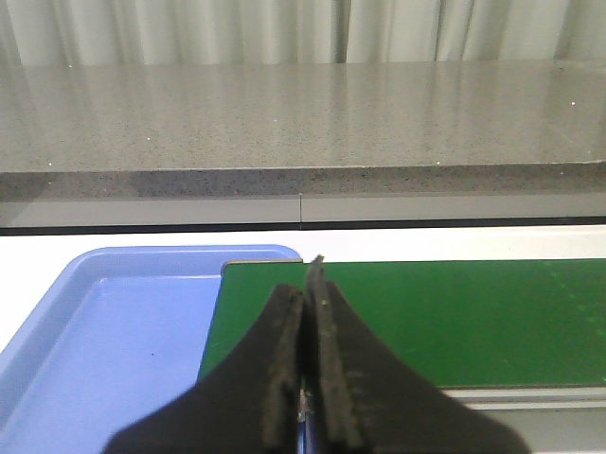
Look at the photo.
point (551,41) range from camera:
111.9 cm
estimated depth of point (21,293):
52.1 cm
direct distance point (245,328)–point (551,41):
109.8 cm
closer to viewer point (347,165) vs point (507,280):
Point (507,280)
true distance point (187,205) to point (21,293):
21.2 cm
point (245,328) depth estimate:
37.5 cm
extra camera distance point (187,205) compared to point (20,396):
22.7 cm
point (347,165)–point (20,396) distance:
41.6 cm
